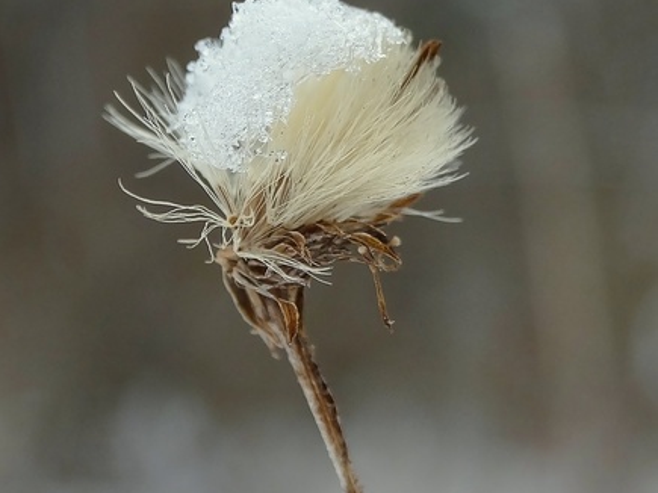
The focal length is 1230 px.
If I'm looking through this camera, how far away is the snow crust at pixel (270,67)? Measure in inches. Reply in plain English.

Roughly 2.5 in.

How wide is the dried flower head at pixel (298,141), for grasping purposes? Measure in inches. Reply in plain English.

Around 0.6 in, I'd say.

